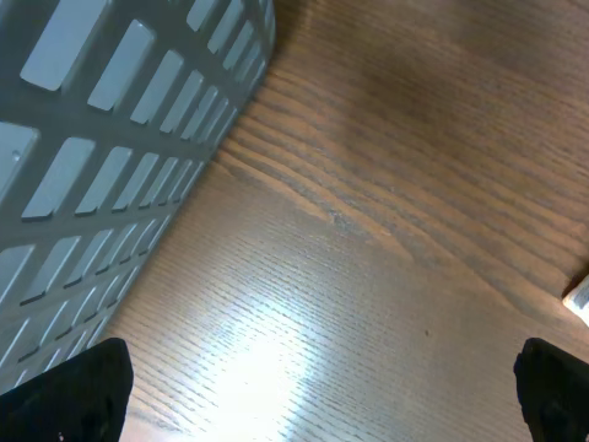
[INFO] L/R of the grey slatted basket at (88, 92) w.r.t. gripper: left
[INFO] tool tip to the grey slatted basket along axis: 4.9 cm
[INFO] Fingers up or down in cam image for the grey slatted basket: up
